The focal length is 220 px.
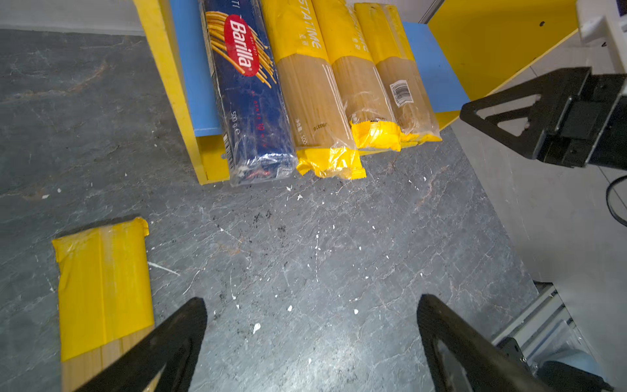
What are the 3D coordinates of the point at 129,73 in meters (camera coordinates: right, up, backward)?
(-0.317, 0.180, -0.376)

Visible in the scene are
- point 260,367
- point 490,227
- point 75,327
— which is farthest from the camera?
point 490,227

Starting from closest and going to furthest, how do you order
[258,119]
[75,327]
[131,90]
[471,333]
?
[471,333] → [258,119] → [75,327] → [131,90]

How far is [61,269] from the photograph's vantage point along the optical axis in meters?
0.26

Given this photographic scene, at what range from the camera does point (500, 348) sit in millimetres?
422

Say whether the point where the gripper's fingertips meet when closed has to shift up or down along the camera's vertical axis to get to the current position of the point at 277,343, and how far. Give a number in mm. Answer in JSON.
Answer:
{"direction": "down", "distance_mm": 158}

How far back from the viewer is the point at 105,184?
12.24 inches

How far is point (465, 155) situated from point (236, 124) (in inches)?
24.82

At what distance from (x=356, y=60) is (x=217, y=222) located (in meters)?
0.30

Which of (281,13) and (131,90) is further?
(131,90)

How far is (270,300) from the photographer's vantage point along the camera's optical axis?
0.33 metres

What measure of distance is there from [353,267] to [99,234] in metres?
0.36

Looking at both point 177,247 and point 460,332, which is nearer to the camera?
point 460,332

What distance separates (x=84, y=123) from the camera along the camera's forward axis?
329 millimetres

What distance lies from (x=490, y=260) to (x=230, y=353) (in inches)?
21.94

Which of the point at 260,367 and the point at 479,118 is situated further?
the point at 260,367

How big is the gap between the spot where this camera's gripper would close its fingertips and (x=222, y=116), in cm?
18.8

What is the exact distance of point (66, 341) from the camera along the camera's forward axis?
234mm

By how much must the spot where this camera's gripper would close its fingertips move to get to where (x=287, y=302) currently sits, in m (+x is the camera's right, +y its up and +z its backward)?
(-0.039, -0.115, -0.241)

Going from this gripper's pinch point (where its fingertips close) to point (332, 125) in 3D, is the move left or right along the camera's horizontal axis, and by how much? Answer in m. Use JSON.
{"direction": "right", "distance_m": 0.022}

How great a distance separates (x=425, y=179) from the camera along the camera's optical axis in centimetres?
52.0

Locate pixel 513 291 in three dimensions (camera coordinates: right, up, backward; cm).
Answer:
(44.9, -22.2, -49.2)

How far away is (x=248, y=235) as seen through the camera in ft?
1.14

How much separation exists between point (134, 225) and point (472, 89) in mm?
601

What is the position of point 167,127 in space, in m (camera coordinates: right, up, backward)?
(-0.244, 0.091, -0.366)

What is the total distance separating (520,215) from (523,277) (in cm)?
14.7

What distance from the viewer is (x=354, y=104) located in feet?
0.89
